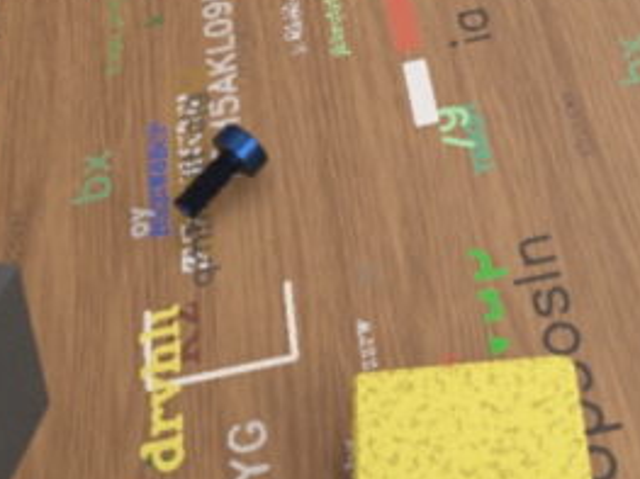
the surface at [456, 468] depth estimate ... 26.9 cm
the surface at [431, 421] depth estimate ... 27.6 cm
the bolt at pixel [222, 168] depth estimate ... 35.5 cm
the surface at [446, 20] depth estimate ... 38.3 cm
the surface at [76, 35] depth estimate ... 42.4 cm
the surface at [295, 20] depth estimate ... 40.0 cm
